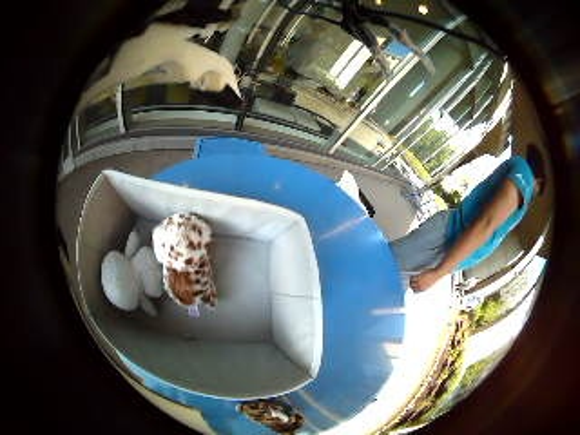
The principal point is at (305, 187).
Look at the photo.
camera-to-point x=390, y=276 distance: 45.1 centimeters.
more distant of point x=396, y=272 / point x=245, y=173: Point x=396, y=272.
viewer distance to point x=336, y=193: 52.1 centimeters.
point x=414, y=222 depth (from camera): 291.7 centimeters.
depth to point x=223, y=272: 22.0 centimeters.
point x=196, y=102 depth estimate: 88.3 centimeters.
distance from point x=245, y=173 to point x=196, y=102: 130.8 centimeters.
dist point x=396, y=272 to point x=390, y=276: 5.6 centimeters.
